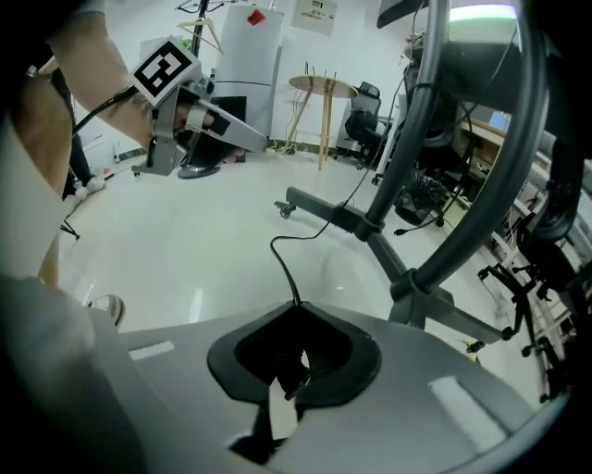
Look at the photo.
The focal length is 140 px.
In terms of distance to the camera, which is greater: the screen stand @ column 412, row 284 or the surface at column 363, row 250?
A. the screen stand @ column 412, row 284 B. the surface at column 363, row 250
B
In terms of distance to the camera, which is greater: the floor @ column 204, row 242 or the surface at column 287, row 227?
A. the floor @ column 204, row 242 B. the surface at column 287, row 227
B
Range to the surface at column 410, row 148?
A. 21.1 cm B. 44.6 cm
A
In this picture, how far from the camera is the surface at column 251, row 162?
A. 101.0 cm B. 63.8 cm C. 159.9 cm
A
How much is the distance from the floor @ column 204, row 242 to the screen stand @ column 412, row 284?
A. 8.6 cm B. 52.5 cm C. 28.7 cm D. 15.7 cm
B
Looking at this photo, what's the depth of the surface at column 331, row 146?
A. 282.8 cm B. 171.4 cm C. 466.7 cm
B
